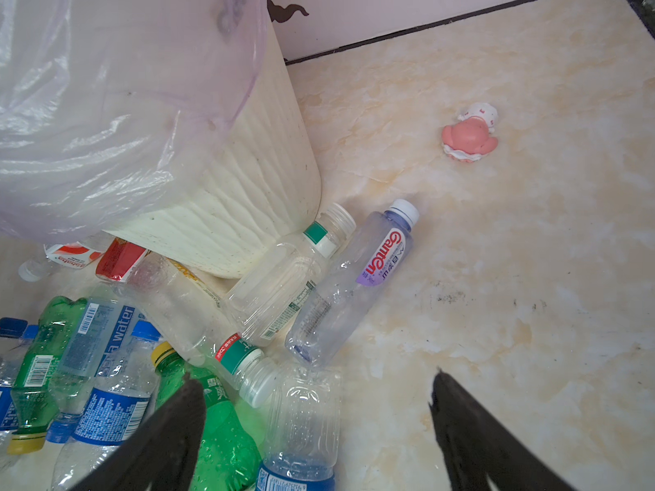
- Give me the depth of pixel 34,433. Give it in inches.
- 12.2 inches
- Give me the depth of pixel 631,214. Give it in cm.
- 27.8 centimetres
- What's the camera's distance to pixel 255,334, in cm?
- 27.7 centimetres
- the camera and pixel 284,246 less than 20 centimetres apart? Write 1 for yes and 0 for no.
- 0
